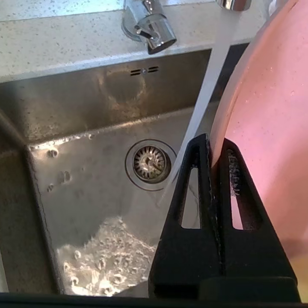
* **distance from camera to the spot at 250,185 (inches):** 4
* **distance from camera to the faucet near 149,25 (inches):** 15
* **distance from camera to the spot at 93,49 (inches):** 18
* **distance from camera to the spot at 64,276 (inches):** 20
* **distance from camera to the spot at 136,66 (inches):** 19
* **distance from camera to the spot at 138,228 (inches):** 22
